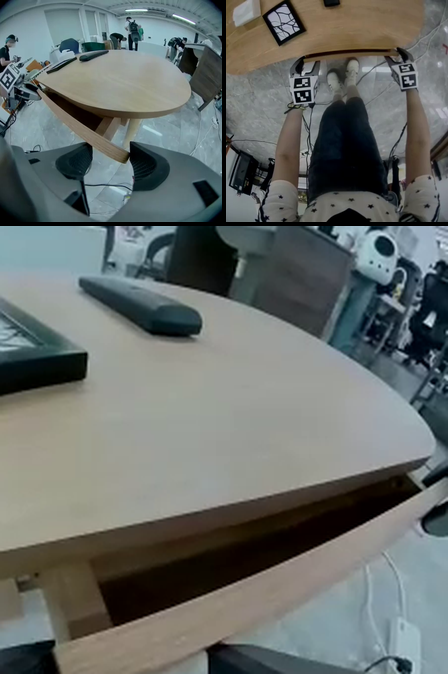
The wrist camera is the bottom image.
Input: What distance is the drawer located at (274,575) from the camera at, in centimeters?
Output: about 11 cm
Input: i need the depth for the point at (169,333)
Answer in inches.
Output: about 9 in
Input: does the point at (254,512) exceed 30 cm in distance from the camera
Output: nope
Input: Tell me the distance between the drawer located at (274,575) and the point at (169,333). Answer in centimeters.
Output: about 20 cm
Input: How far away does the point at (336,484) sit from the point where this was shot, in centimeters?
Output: about 15 cm
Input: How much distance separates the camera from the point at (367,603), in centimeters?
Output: about 72 cm
